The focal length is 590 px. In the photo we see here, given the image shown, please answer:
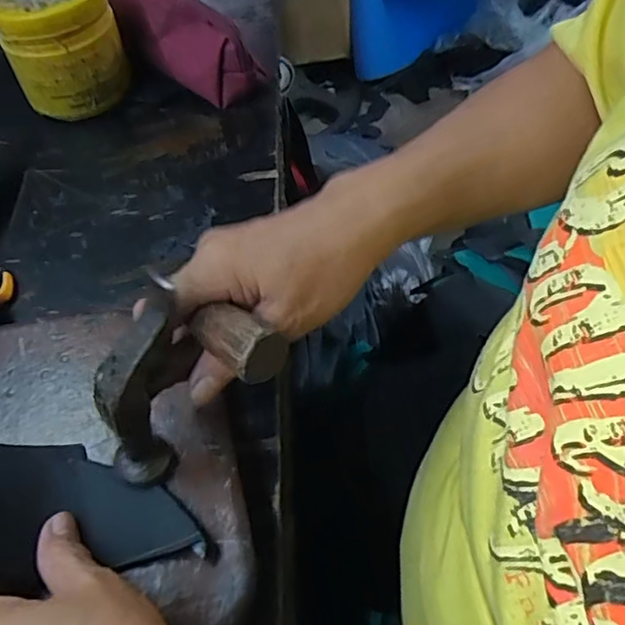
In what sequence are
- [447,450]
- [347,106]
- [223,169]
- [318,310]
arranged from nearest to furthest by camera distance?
[318,310] → [447,450] → [223,169] → [347,106]

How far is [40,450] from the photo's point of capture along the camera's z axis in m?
0.307

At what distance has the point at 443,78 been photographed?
5.400 feet

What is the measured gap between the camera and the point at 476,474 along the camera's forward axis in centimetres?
27.7

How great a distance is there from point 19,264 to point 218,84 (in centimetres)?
22.1

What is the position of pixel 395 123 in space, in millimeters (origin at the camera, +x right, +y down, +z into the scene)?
(224, -514, 1588)

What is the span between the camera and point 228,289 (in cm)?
27.0

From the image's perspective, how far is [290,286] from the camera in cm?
26.8

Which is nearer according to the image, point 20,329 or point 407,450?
point 20,329

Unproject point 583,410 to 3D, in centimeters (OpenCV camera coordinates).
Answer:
(9.0, 3.2, 20.3)

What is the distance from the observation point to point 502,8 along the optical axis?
146.8cm

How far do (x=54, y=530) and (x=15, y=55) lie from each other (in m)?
0.383

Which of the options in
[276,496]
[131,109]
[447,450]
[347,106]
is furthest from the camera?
[347,106]

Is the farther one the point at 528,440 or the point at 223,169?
the point at 223,169

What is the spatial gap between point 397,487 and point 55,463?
0.264 m

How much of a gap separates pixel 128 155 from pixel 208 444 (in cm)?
28.2

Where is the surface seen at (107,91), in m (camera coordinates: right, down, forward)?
(-0.179, -0.193, 0.496)

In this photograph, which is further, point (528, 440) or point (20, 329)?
point (20, 329)

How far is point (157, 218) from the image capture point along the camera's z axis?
43.7 centimetres

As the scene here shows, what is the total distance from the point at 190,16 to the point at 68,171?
0.165 m

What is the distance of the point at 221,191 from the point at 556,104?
9.58 inches

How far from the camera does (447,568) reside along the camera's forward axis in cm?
31.7

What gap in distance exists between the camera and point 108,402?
0.257 m
